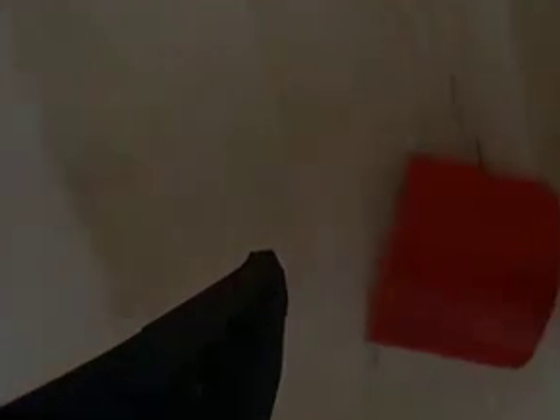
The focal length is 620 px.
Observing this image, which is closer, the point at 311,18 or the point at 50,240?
the point at 311,18

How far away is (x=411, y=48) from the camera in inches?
4.19

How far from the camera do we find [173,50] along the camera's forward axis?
4.53 inches

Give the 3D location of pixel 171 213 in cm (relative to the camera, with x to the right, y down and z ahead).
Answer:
(-2.1, 0.1, 12.8)

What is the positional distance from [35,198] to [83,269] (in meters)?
0.017

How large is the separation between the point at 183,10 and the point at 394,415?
0.309 ft

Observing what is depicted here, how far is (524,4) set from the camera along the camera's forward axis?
100 mm

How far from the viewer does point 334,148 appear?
116mm

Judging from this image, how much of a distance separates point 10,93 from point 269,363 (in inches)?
2.82

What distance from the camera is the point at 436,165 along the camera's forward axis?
11.1 centimetres

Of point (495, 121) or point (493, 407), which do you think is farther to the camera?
point (493, 407)

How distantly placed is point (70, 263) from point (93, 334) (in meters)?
0.017

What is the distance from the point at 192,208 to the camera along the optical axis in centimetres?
12.7

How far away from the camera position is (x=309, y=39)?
0.359ft

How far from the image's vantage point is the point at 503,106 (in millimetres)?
107

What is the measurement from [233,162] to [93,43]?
33 millimetres

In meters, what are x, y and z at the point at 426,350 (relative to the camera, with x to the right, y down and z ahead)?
(0.027, 0.026, 0.113)

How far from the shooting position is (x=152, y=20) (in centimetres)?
11.4

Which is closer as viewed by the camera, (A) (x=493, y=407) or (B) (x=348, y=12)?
(B) (x=348, y=12)

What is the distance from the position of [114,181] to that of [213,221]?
0.021 meters

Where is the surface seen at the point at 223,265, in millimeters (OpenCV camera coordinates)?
(-11, 11, 130)
